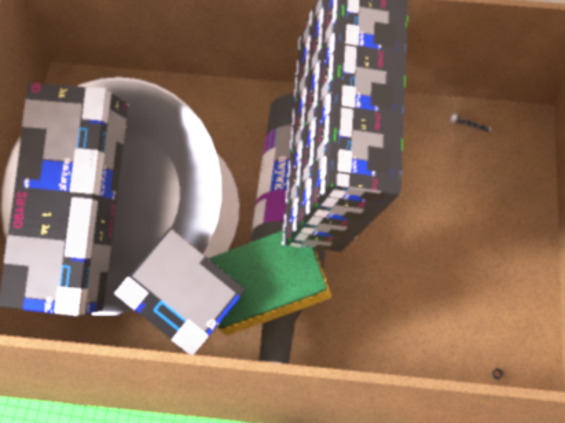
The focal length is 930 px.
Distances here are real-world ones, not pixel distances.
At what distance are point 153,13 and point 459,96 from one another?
35.7cm

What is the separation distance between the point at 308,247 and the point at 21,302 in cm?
25.6

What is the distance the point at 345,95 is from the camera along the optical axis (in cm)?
70.9

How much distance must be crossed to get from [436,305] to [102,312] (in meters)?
0.331

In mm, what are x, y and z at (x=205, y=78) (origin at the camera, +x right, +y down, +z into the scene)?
(-89, -154, 1075)

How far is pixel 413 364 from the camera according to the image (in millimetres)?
918

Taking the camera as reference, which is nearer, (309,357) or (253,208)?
(309,357)

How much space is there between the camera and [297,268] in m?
0.849

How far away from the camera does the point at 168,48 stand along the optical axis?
1.039m

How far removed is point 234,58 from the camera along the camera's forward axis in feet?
3.414

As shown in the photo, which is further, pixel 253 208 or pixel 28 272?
pixel 253 208

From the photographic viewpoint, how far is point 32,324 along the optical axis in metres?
0.945

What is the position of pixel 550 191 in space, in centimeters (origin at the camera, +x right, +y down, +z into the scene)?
(29.0, -2.2, 100.0)

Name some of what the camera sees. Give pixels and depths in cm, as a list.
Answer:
- sponge (271, 280): 85.0 cm
- box (180, 291): 81.9 cm

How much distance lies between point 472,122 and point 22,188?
1.614 feet

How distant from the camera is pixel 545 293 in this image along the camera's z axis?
3.110ft

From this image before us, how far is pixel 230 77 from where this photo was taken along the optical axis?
42.33 inches
